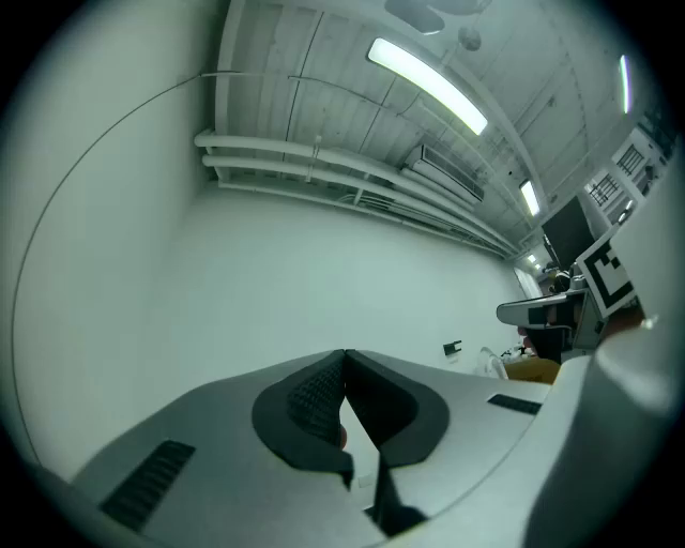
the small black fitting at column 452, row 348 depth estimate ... 1.32 meters
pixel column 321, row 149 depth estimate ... 1.16 meters
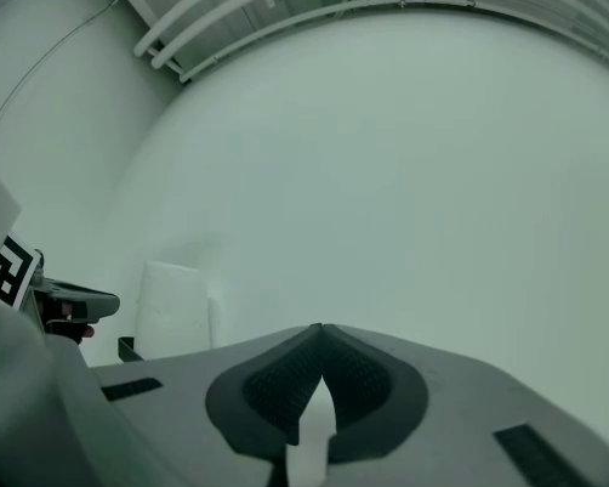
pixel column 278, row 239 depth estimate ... 0.22 meters
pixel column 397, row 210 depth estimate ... 0.18 meters
